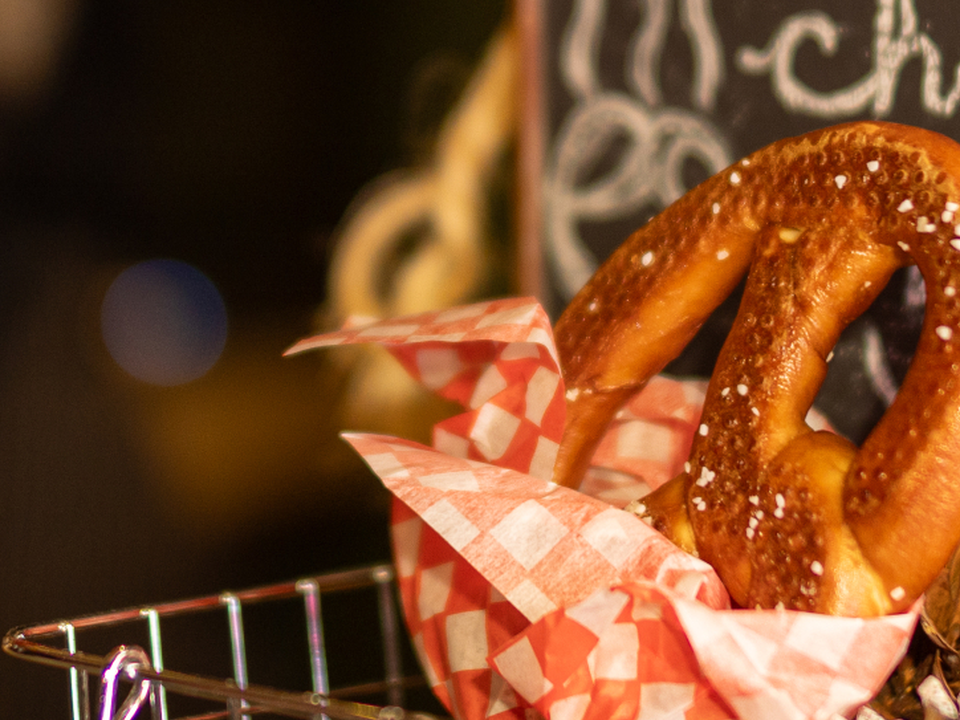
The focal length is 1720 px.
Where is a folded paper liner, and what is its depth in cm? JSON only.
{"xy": [592, 585], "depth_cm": 47.7}
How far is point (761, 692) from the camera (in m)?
0.443
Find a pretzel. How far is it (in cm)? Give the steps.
Location: (788, 341)
Edge pixels: (720, 576), (931, 134)
Size in pixels = √((931 − 720)² + (576 − 134)²) = 490 px
Physical size ≈ 13.9 cm
Depth = focal length × physical size / size in pixels = 1720 × 13.9 / 490 = 48.8 cm
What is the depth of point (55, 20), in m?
0.684
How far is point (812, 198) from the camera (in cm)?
50.0
